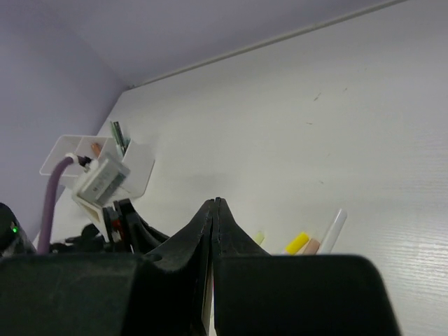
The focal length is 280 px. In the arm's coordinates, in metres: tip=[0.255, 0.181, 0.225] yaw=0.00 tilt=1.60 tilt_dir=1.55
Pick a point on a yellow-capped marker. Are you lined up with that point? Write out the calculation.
Yellow-capped marker: pixel (299, 241)
Where the gripper would land if lowered vertically: (323, 302)
Gap right in the picture ≈ -0.011 m
Gap up in the picture ≈ 0.066 m
Picture right, in the arm's axes = (cos(yaw), sin(yaw)) = (cos(0.00), sin(0.00)) = (1.000, 0.000)
Picture up, in the arm's axes = (-sin(yaw), cos(yaw)) = (0.000, 1.000)
Move = gap right · picture right + gap up · picture up = -0.011 · (1.000, 0.000) + 0.066 · (0.000, 1.000) = (-0.011, 0.066) m
Target = tip + move = (0.255, 0.181) + (-0.011, 0.066) = (0.244, 0.247) m
Distance to move = √((-0.011)² + 0.066²) = 0.067 m
Lined up (within 0.02 m)? 0.067 ≥ 0.02, so no
